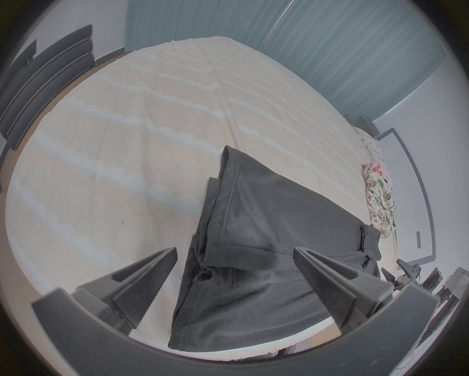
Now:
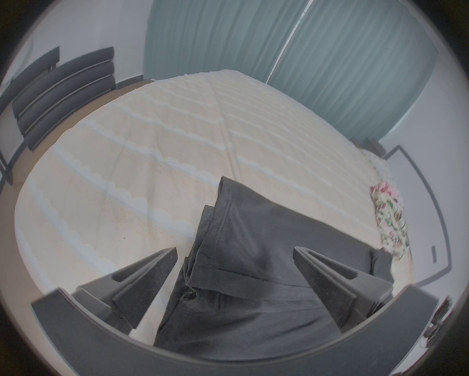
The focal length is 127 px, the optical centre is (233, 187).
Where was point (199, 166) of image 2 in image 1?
[198, 136]
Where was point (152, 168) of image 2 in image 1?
[144, 140]
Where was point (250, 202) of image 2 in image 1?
[256, 173]
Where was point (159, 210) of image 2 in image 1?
[158, 186]
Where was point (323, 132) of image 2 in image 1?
[319, 106]
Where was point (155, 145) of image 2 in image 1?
[146, 115]
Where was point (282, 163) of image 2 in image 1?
[281, 134]
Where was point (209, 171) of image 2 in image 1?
[209, 141]
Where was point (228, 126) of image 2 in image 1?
[224, 93]
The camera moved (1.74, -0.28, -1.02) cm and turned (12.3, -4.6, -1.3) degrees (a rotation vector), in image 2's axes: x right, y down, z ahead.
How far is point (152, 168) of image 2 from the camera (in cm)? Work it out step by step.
Same point in image 1: (144, 140)
Lens distortion: too large to triangulate
Depth by eye: about 15.4 cm
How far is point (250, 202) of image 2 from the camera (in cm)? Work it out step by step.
Same point in image 1: (256, 173)
Lens distortion: small
Corrected for the turn = (256, 173) rotated by (-12.3, 4.6, 1.3) degrees = (267, 201)
Disparity in x = 267 - 250 = 17 px
Pixels from centre = 267 - 233 = 34 px
Depth = (focal length * move right - pixels from centre * move ahead) / disparity = (127 * 1.74 - 34 * (-1.02)) / 17 = (220.98 - (-34.68)) / 17 = 255.66 / 17 = 15.0 cm
